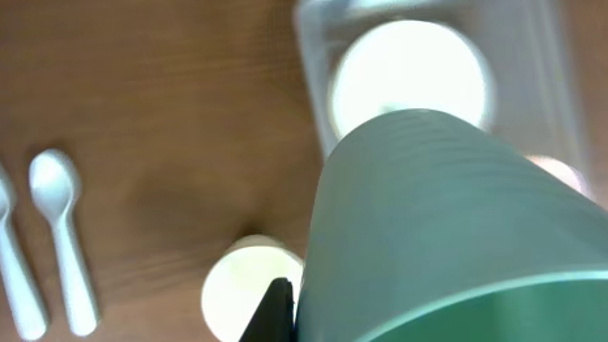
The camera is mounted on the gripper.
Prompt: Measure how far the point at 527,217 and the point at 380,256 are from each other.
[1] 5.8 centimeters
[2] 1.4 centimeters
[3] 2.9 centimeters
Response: [3]

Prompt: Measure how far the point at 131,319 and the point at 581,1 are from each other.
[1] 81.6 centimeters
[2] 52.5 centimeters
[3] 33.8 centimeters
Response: [2]

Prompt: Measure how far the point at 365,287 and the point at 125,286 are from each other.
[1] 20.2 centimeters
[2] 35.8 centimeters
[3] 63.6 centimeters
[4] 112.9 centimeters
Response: [2]

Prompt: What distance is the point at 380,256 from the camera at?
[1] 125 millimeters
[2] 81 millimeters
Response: [2]

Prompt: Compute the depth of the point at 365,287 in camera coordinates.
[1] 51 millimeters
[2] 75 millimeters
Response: [2]

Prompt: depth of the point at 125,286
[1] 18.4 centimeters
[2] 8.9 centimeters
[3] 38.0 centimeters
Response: [3]

